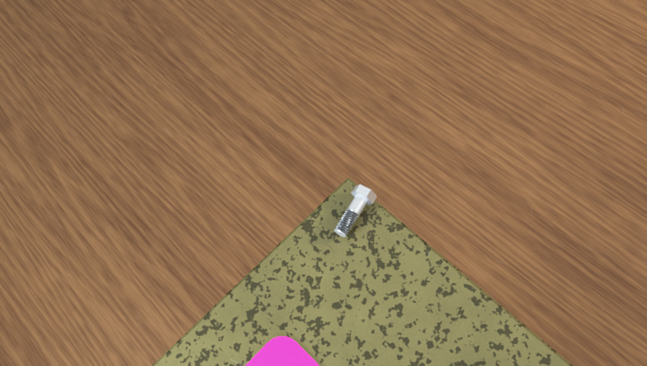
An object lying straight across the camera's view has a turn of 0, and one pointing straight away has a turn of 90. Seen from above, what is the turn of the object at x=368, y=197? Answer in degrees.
58
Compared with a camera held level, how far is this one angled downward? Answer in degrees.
63
